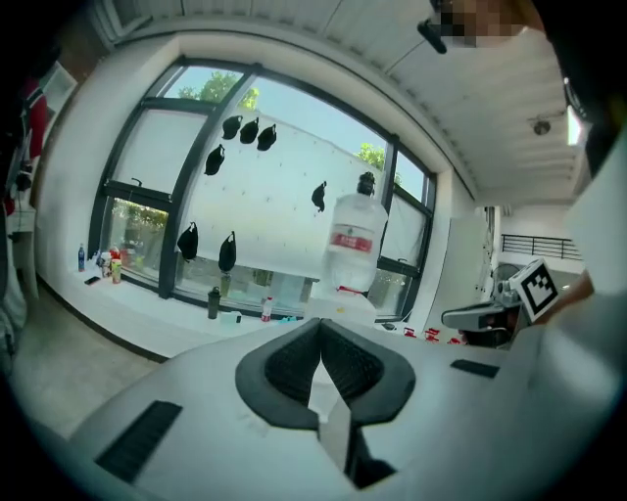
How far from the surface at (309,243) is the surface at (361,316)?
Around 77.6 cm.
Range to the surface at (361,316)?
57.3 cm, roughly.
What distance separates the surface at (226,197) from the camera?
Estimated at 96.4 cm.
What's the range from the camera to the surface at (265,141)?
99.9 cm, roughly.
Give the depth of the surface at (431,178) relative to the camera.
Maybe 176.8 cm.
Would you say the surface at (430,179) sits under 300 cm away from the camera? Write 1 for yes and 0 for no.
1
